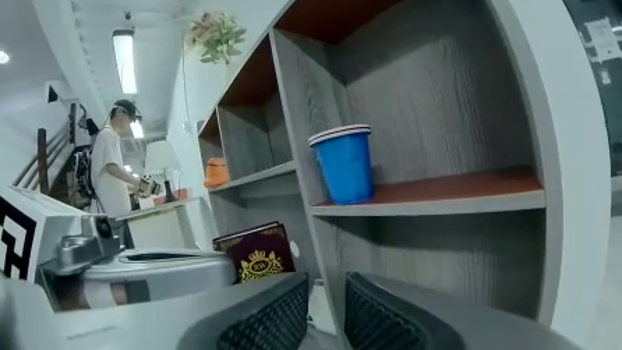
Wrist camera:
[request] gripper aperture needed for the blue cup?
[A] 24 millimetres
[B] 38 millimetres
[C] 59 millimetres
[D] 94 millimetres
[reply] C
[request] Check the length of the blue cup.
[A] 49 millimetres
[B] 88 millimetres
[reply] B
